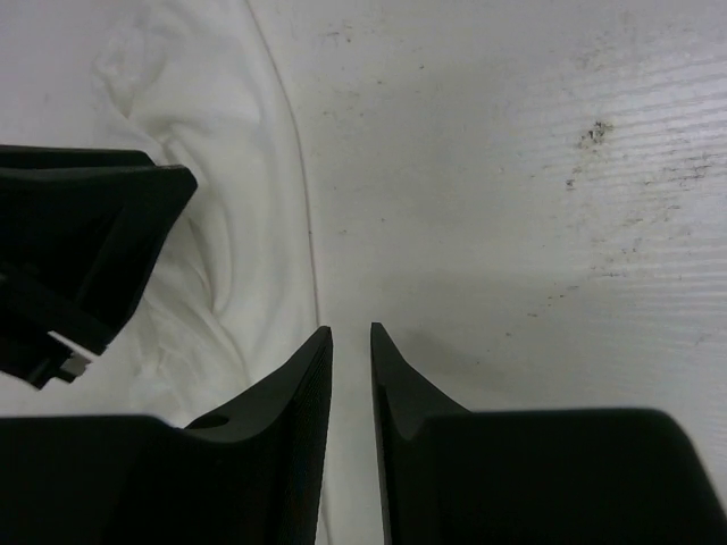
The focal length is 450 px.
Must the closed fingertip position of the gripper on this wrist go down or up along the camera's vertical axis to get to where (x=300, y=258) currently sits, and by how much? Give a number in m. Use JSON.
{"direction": "up", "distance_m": 0.028}

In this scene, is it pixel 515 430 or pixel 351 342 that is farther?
pixel 351 342

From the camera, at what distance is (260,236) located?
221mm

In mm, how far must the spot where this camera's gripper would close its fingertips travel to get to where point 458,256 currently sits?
57

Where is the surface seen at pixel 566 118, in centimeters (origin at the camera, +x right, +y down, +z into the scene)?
(7.0, -5.5, 15.6)

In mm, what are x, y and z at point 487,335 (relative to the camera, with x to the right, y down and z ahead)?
(48, 23, 175)

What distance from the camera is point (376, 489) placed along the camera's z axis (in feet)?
0.668

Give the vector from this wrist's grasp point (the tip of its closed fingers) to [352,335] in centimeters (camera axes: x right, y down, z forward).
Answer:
(-0.1, 0.7, 5.3)

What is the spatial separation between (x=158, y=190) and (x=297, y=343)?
0.302ft

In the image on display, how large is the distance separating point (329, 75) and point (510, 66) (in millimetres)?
78

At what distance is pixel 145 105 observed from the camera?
0.826 ft

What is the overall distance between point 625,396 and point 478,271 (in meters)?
0.067

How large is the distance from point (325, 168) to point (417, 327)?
82 mm

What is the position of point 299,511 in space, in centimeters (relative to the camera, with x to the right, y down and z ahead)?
(-1.1, 4.1, 7.7)

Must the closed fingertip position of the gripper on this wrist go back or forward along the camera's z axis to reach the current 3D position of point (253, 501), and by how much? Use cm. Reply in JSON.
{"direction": "back", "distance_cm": 9.3}

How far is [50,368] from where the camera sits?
0.479 ft

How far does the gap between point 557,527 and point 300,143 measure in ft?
0.654

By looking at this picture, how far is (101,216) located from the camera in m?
0.163

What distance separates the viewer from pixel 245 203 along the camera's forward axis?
0.224 metres

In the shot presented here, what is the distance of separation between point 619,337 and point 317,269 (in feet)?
0.412

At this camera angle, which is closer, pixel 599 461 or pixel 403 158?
pixel 599 461

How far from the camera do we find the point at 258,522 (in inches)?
2.37

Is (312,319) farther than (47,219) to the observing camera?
Yes

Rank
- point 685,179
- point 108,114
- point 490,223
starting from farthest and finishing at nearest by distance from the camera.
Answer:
point 108,114, point 490,223, point 685,179

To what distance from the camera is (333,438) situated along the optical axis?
8.35 inches

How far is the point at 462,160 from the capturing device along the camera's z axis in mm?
173

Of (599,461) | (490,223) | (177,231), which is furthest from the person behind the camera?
(177,231)
